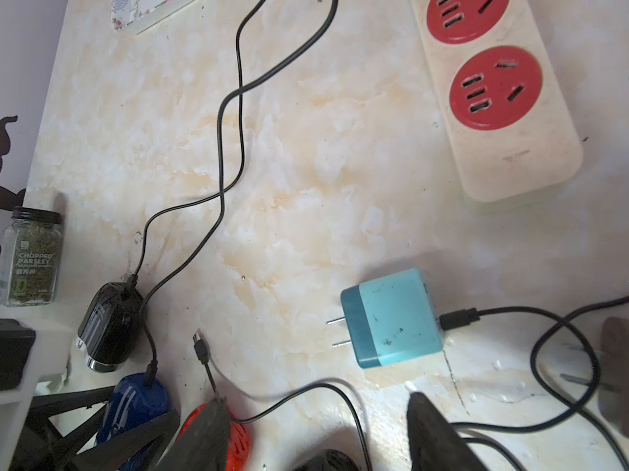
If a robot misplaced the teal charger at (389,311) onto the jar at (30,254)'s location, which direction in the image fixes it, left or right?
=> right
If the image is given a quarter turn clockwise, would the teal charger at (389,311) end up above or below the jar at (30,254)?
=> below
Making a collage where they overlap and the real depth order is kept, which of the jar at (30,254) or the teal charger at (389,311) goes in front?
=> the teal charger
